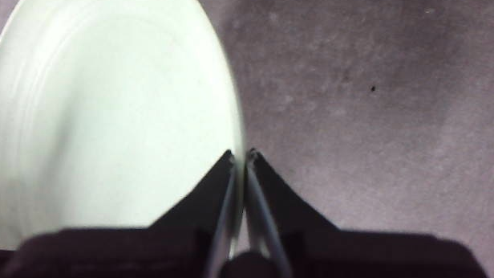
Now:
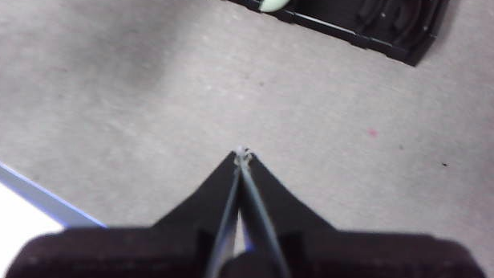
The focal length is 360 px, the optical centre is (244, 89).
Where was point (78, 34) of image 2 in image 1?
hidden
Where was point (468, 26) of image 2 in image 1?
out of view
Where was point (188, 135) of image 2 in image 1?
hidden
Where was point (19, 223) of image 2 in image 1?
hidden
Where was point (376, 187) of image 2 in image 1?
out of view
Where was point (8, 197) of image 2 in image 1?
hidden
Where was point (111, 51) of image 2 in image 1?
hidden
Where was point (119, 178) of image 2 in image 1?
hidden
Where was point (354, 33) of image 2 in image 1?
out of view
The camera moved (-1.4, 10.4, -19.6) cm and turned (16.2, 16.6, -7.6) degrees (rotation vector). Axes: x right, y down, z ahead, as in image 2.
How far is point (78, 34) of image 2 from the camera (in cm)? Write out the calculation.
Match in image 1: hidden, so can't triangulate
Depth ~ 57.2 cm
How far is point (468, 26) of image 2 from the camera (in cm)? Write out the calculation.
Match in image 1: out of view, so can't triangulate
Depth ~ 50.9 cm
